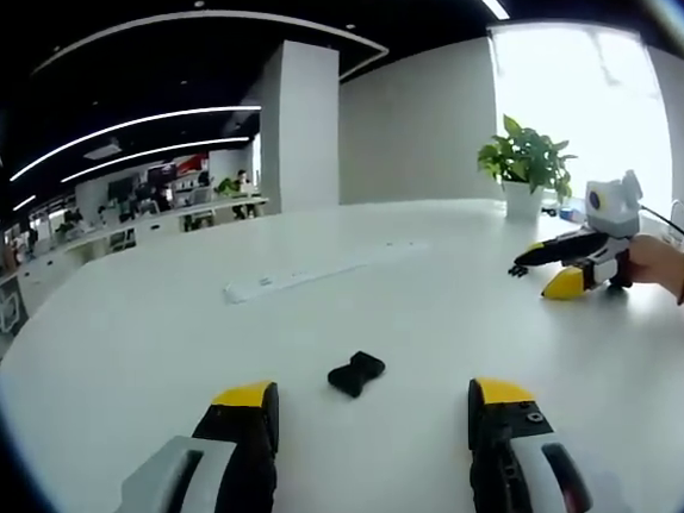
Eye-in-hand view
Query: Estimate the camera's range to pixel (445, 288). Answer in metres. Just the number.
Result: 0.233
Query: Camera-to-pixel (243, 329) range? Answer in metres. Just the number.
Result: 0.182
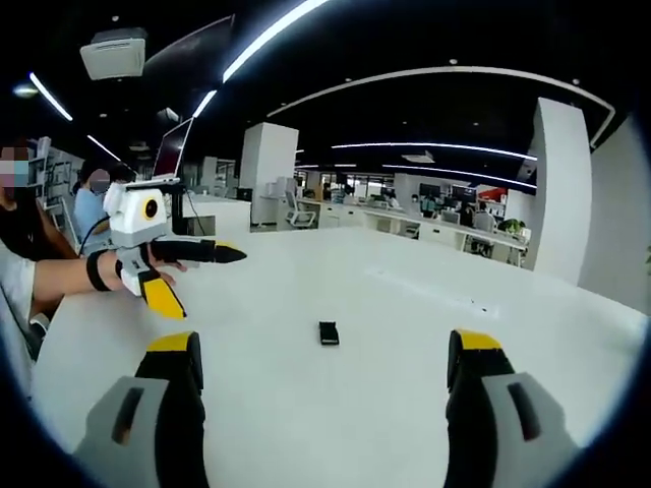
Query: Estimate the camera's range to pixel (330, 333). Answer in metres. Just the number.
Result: 0.229
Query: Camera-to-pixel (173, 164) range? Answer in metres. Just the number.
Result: 0.626
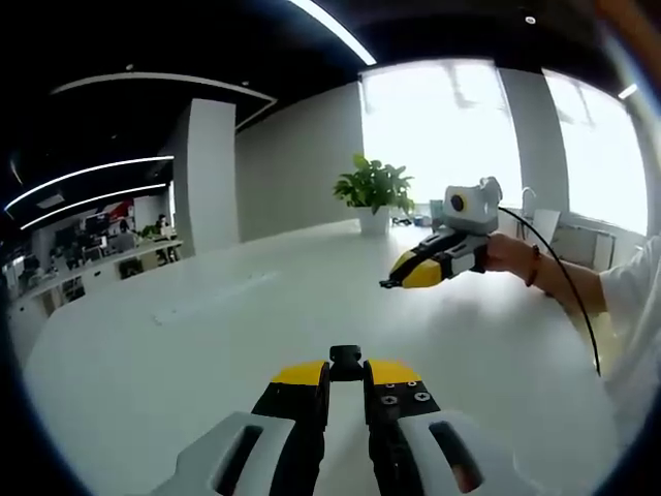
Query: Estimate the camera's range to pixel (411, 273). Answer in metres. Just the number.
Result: 0.251
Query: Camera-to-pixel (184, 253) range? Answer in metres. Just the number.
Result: 2.443
